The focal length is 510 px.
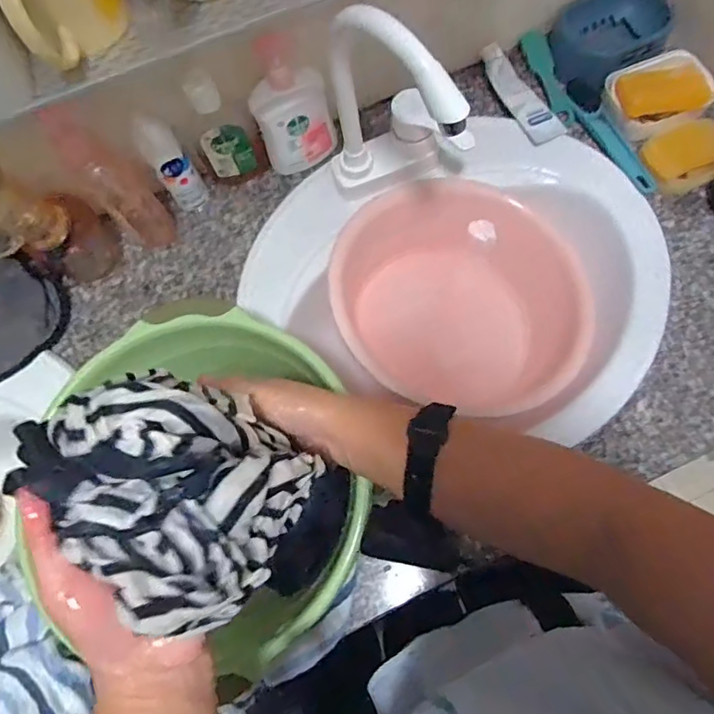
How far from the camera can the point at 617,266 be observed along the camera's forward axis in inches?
24.51

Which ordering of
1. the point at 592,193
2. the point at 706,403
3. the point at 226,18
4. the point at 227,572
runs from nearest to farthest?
1. the point at 227,572
2. the point at 226,18
3. the point at 706,403
4. the point at 592,193

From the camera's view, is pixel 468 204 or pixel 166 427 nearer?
pixel 166 427

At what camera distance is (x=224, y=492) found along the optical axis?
29.6 cm

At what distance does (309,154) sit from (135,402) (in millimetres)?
475

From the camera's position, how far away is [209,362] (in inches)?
20.03

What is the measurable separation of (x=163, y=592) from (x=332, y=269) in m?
0.39

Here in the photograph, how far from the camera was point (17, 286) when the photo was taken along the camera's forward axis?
638 millimetres

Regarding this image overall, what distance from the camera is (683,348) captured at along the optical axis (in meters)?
0.59

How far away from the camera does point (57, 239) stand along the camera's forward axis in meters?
0.61

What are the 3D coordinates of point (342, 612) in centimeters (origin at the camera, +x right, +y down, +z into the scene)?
(-1.3, 26.0, 54.3)

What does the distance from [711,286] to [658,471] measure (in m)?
0.24

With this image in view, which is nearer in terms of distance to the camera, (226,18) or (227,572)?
(227,572)

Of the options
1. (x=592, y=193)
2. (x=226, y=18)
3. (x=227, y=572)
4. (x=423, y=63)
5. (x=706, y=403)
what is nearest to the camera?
(x=227, y=572)

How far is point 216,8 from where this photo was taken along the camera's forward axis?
0.43m

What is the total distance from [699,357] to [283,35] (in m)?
0.59

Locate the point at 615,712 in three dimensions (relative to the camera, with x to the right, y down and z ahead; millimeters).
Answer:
(122, 165, 244)

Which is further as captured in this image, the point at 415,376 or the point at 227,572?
the point at 415,376

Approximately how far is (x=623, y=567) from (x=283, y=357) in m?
0.33

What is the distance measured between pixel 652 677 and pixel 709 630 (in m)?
0.06

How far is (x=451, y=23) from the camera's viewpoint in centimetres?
65.4

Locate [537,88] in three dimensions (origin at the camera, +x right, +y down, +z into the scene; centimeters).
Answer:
(25.8, -38.4, 69.8)

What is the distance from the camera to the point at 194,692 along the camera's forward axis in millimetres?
295
